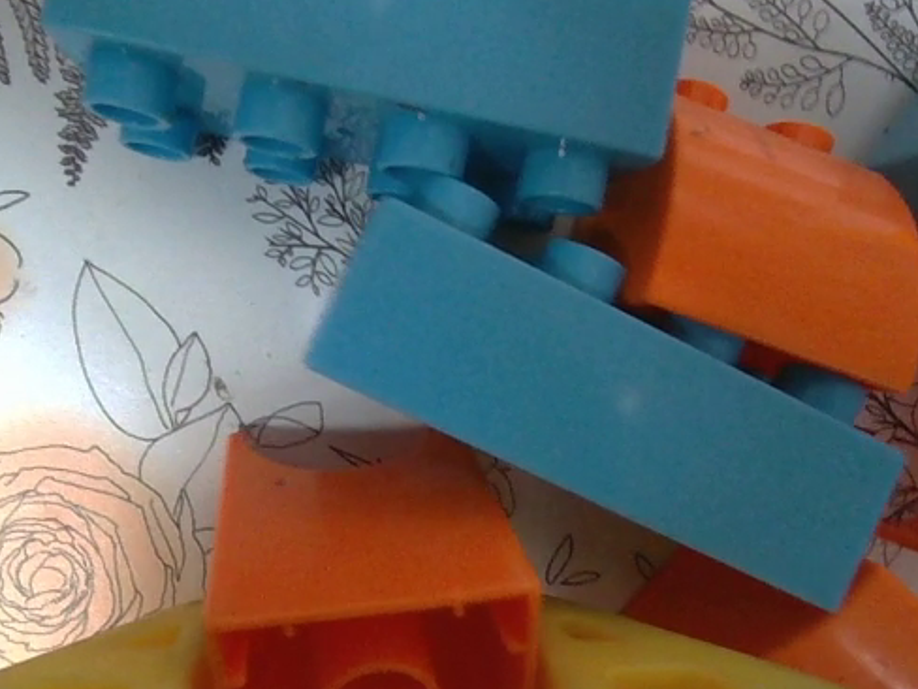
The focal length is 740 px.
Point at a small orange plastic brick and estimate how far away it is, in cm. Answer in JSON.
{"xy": [377, 595], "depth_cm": 6.9}
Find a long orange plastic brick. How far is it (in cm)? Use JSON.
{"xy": [760, 238], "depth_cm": 7.8}
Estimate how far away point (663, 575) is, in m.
0.107
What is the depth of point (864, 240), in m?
0.079
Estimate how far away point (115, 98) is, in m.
0.073
